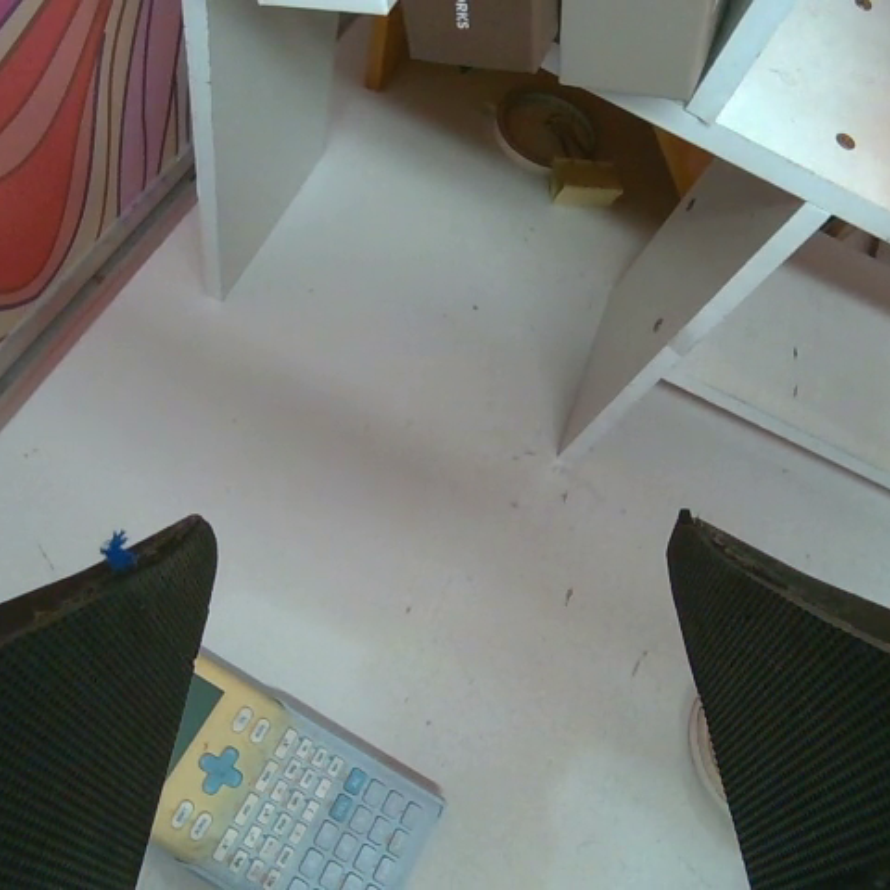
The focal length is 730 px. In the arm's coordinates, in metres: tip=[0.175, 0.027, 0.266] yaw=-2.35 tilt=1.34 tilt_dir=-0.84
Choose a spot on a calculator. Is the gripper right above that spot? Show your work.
Calculator: pixel (277, 801)
Spot straight below the gripper: (317, 694)
Gap right in the picture: about -0.016 m
Gap up in the picture: about -0.051 m
Picture right, in the arm's axes = (cos(yaw), sin(yaw)) = (cos(-2.35), sin(-2.35)) = (-0.703, -0.711)
Picture up, in the arm's axes = (-sin(yaw), cos(yaw)) = (0.711, -0.703)
Move = gap right * picture right + gap up * picture up = -0.016 * (-0.703, -0.711) + (-0.051) * (0.711, -0.703) = (-0.025, 0.047) m
New position = tip + move = (0.175, 0.027) + (-0.025, 0.047) = (0.150, 0.074) m
Length of the move = sqrt((-0.025)^2 + 0.047^2) = 0.053 m
Lined up (within 0.02 m)? 0.053 >= 0.02, so no
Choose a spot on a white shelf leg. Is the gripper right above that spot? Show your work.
White shelf leg: pixel (735, 227)
Spot straight below the gripper: (317, 694)
Gap right in the picture: about 0.155 m
Gap up in the picture: about 0.183 m
Picture right, in the arm's axes = (cos(yaw), sin(yaw)) = (cos(-2.35), sin(-2.35)) = (-0.703, -0.711)
Picture up, in the arm's axes = (-sin(yaw), cos(yaw)) = (0.711, -0.703)
Move = gap right * picture right + gap up * picture up = 0.155 * (-0.703, -0.711) + 0.183 * (0.711, -0.703) = (0.021, -0.239) m
New position = tip + move = (0.175, 0.027) + (0.021, -0.239) = (0.196, -0.212) m
Length of the move = sqrt(0.021^2 + (-0.239)^2) = 0.240 m
Lined up (within 0.02 m)? 0.240 >= 0.02, so no
